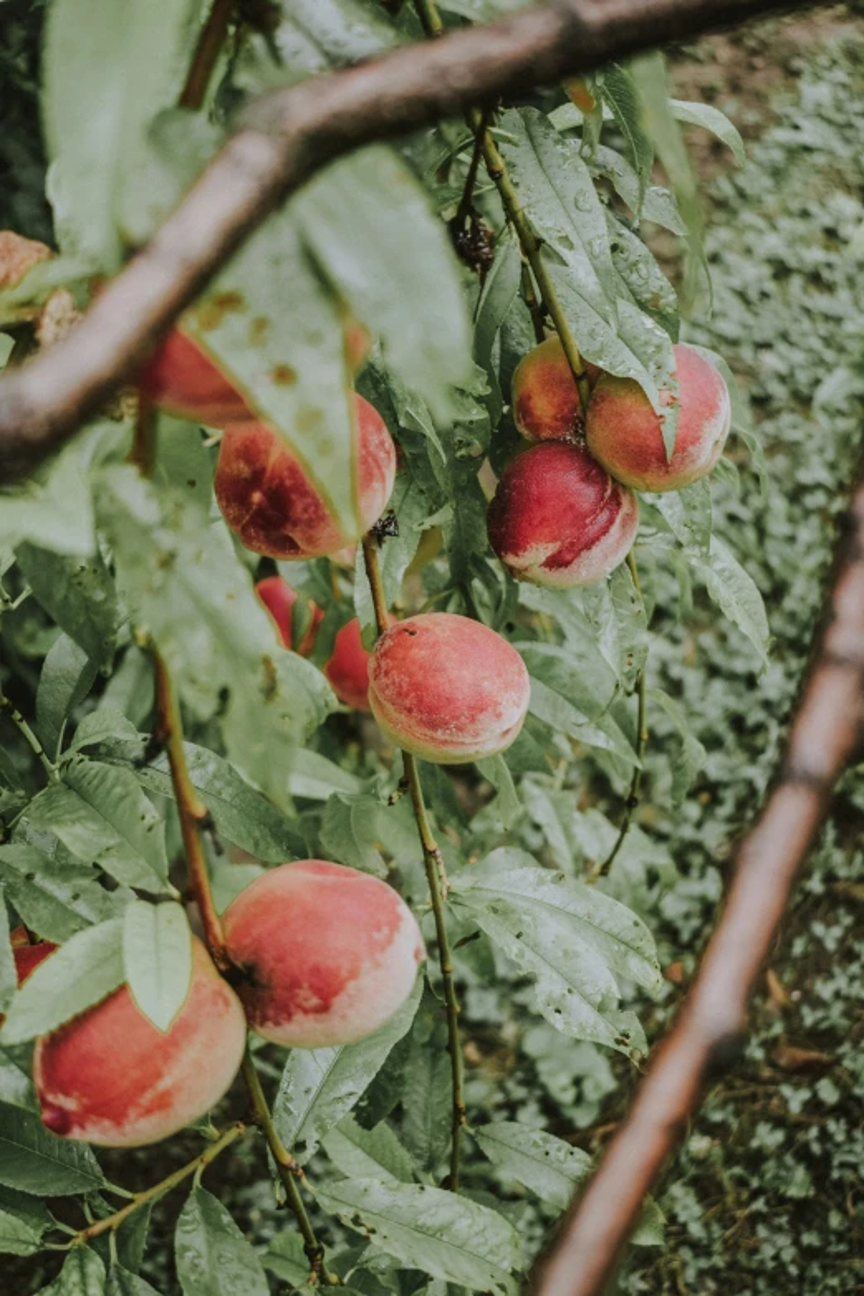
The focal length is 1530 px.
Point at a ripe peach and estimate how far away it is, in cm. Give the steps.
Position in the image: (141, 1065)
Edge pixels: (42, 1111), (242, 1015)
Size in the image = sqrt((242 - 42)**2 + (1111 - 1015)**2) = 222 px
True size ~ 6.7 cm
Distance from the camera = focal length * true size / size in the image = 1530 * 6.7 / 222 = 46.2 cm
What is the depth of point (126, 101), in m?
0.327
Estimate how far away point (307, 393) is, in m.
0.330
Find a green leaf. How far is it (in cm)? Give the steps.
Position in the image: (212, 628)
Edge pixels: (116, 465), (285, 796)
Size in the image = sqrt((285 - 116)**2 + (796 - 465)**2) = 372 px
True size ~ 9.6 cm
Distance from the camera = focal length * true size / size in the image = 1530 * 9.6 / 372 = 39.5 cm
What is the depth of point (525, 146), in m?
0.589
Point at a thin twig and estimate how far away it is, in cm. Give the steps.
Position in the image: (432, 888)
Edge pixels: (373, 540), (457, 1190)
Size in the image = sqrt((457 - 373)**2 + (1190 - 540)**2) = 655 px
True size ~ 27.5 cm
Distance from the camera = focal length * true size / size in the image = 1530 * 27.5 / 655 = 64.2 cm
